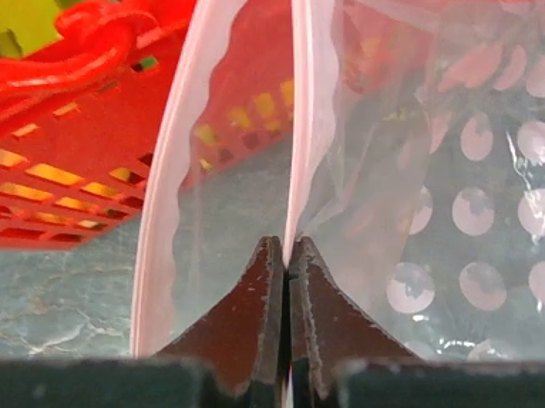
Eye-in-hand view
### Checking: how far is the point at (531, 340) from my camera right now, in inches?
13.7 in from the camera.

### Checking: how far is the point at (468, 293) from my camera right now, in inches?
13.7 in from the camera.

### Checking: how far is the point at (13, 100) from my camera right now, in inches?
6.5 in from the camera.

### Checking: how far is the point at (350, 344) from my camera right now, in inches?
3.3 in from the camera.

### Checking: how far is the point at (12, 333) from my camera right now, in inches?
15.4 in from the camera.

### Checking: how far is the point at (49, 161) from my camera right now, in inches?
9.5 in from the camera.

